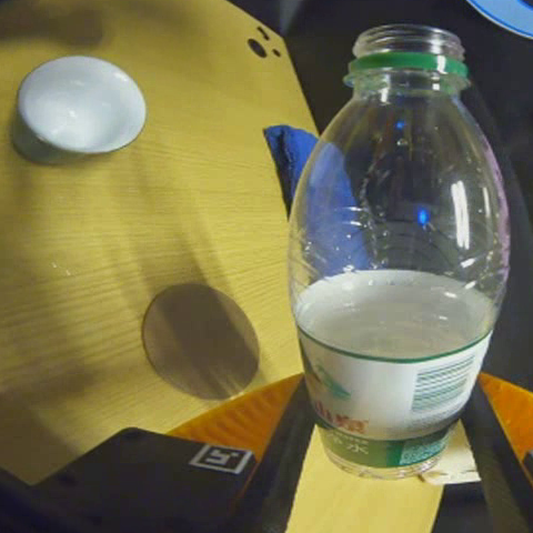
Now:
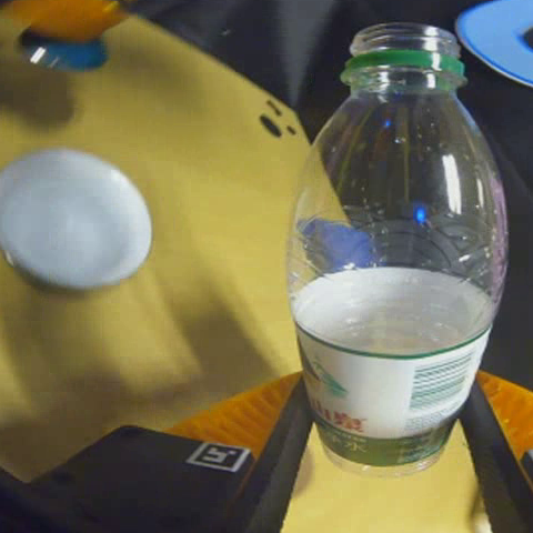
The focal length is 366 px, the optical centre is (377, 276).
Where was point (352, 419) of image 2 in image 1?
moved
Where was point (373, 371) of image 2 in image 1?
moved
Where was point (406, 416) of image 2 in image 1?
moved
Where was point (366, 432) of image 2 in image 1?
moved
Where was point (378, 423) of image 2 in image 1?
moved
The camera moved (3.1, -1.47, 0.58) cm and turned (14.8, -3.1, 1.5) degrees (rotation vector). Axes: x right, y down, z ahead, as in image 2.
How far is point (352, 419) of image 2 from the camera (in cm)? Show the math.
Same point in image 1: it moved, so can't triangulate
Depth by eye ≈ 11.0 cm
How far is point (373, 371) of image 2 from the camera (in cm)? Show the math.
Same point in image 1: it moved, so can't triangulate
Depth by eye ≈ 9.7 cm
